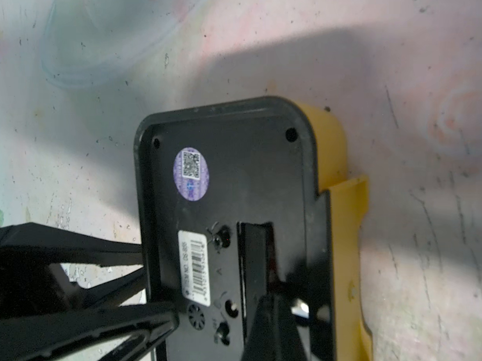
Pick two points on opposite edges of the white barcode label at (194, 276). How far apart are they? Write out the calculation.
Physical span: about 3.1 cm
Endpoints: (192, 232), (196, 302)
Apparent span = sqrt((196 - 192)^2 + (302 - 232)^2) = 70 px
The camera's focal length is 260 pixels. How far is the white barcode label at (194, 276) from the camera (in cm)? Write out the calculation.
Depth = focal length * physical span / apparent span = 260 * 3.1 / 70 = 11.5 cm
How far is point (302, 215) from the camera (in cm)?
9.9
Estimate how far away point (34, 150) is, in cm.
30.9
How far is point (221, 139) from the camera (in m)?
0.114
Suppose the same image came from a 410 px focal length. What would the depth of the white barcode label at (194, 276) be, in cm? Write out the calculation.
Depth = focal length * physical span / apparent span = 410 * 3.1 / 70 = 18.2 cm
